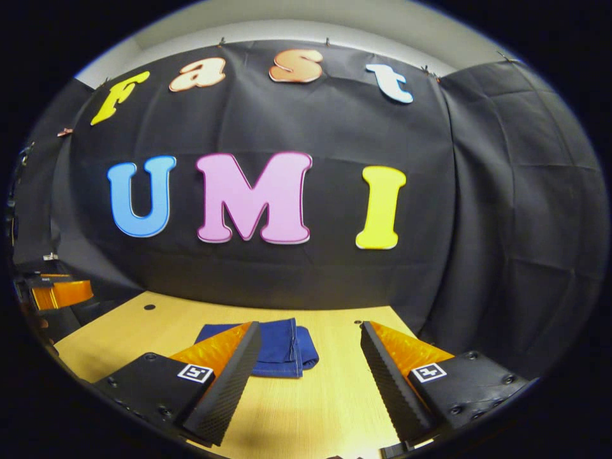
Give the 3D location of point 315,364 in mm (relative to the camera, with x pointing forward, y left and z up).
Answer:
(412, -26, -388)

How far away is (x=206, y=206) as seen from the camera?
59.3cm

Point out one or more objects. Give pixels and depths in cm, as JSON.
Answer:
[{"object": "jeans", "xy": [282, 348], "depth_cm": 44.7}]

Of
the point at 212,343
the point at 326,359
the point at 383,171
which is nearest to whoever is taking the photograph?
the point at 212,343

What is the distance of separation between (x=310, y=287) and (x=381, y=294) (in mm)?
279

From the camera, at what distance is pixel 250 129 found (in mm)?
572

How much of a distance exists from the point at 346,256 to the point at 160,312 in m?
0.764

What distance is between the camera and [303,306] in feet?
2.342

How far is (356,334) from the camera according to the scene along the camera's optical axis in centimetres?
56.1

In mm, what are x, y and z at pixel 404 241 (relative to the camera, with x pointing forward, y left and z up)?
(661, -348, -46)

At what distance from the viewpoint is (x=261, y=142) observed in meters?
0.582

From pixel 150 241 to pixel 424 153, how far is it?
108.7 centimetres

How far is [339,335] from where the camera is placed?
562 millimetres

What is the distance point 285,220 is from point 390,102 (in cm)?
64.8

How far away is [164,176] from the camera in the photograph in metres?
0.560

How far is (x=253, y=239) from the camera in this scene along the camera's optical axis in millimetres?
625

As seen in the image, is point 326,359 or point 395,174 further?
point 395,174
